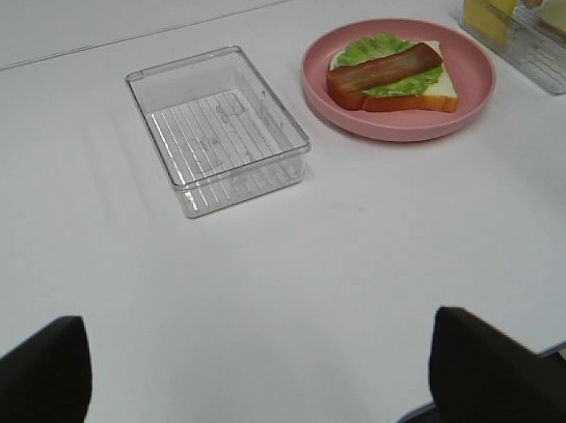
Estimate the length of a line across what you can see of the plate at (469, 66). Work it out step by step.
Actual size ≈ 20.4 cm
Edge pixels: (302, 80), (494, 80)
Apparent size = 494 - 302 = 192 px
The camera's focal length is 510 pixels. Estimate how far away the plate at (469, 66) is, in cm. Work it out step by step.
Depth = focal length * actual size / apparent size = 510 * 20.4 / 192 = 54.2 cm
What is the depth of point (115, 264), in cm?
44.5
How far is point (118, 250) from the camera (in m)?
0.455
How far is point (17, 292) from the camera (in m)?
0.430
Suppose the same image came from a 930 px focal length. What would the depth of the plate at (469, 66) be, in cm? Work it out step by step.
Depth = focal length * actual size / apparent size = 930 * 20.4 / 192 = 98.8 cm
